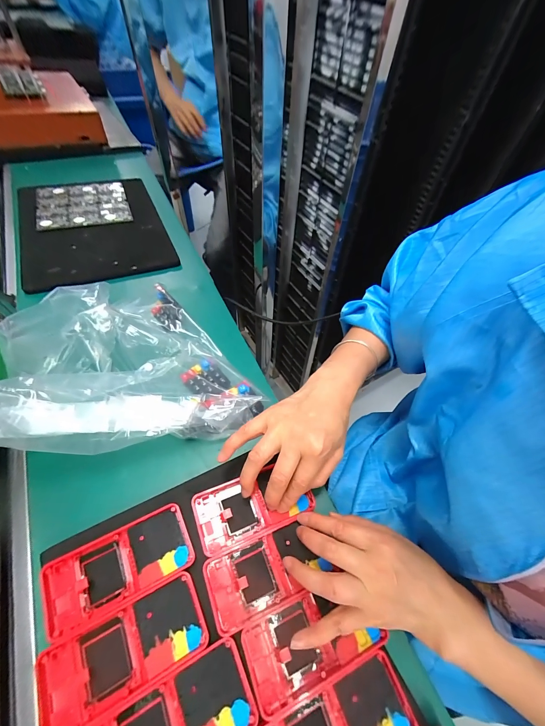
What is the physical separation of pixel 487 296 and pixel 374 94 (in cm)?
31.4

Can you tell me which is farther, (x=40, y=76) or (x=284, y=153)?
(x=40, y=76)

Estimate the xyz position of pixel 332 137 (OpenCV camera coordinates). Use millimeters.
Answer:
(98, -346, 473)

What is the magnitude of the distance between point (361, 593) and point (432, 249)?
1.130 ft

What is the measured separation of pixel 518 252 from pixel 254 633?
372mm

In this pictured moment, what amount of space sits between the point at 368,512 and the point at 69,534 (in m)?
0.342

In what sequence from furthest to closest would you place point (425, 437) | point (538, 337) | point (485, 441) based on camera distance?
point (425, 437) > point (485, 441) > point (538, 337)

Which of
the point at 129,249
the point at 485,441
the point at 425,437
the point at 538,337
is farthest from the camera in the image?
the point at 129,249

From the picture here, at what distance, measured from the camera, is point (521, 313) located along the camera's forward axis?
20.0 cm

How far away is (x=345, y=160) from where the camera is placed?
1.503 ft

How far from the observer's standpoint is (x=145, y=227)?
0.620 meters

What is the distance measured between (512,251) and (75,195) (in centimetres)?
81.8

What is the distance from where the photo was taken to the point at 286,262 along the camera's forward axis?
28.34 inches

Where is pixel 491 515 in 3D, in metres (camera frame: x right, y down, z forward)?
(0.174, 0.123, 0.200)

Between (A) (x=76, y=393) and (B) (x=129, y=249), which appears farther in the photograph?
(B) (x=129, y=249)

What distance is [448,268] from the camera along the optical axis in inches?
10.67

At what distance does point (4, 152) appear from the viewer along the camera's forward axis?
778mm

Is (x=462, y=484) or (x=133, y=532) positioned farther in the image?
(x=133, y=532)

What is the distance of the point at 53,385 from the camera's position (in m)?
0.304

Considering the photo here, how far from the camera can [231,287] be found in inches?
44.18

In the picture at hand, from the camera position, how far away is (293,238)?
0.665m

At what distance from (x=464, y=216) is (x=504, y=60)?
334 mm

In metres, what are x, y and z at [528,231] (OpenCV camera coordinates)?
(0.184, -0.091, 0.201)
